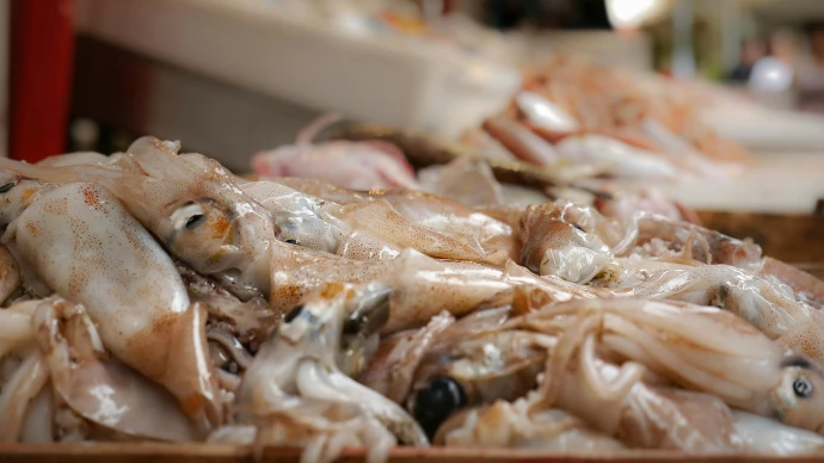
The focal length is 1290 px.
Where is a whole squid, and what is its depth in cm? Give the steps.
Pixel: (118, 286)
Edge pixels: (40, 196), (216, 420)
Size in the image = sqrt((216 - 40)**2 + (420 - 196)**2) = 285 px
Real size ~ 13.0 cm
Depth = focal length * real size / size in the image = 1290 * 13.0 / 285 = 58.8 cm
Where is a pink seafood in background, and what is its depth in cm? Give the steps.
Pixel: (338, 161)
Edge pixels: (257, 153), (413, 170)
Size in the image = sqrt((413 - 257)**2 + (170 - 153)**2) = 157 px
Real size ~ 11.5 cm
Depth = focal length * real size / size in the image = 1290 * 11.5 / 157 = 94.5 cm
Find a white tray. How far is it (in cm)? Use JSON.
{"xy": [264, 47], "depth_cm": 142.8}
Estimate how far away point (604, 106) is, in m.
1.46
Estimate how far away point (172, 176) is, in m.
0.62
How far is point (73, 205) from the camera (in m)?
0.61
